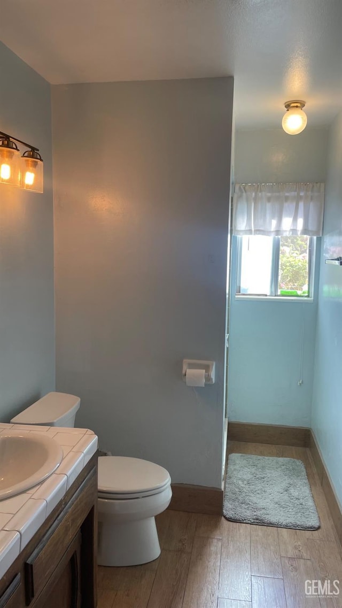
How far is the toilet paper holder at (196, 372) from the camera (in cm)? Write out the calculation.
Opposite edges: (182, 372), (215, 372)
Actual size ≈ 18.4 cm
Size in pixels = 215 - 182 = 33 px
Focal length ≈ 440 px
Depth = focal length × actual size / size in pixels = 440 × 18.4 / 33 = 245.3 cm
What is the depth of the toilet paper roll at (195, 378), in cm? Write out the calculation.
Opposite edges: (185, 378), (205, 378)
Actual size ≈ 10.8 cm
Size in pixels = 205 - 185 = 20 px
Depth = focal length × actual size / size in pixels = 440 × 10.8 / 20 = 237.6 cm
